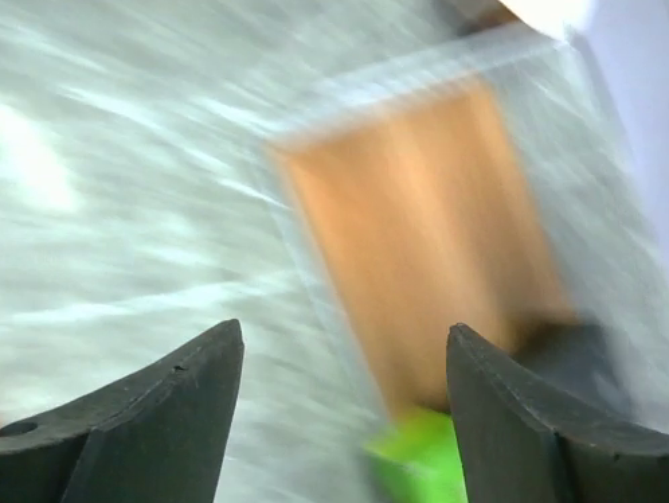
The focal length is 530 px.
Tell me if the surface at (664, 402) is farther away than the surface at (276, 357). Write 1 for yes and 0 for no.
1

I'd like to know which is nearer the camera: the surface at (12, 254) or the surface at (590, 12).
the surface at (12, 254)

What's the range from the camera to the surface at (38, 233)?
0.270 m

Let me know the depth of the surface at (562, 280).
0.418 m

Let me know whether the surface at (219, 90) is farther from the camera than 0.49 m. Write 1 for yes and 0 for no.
0

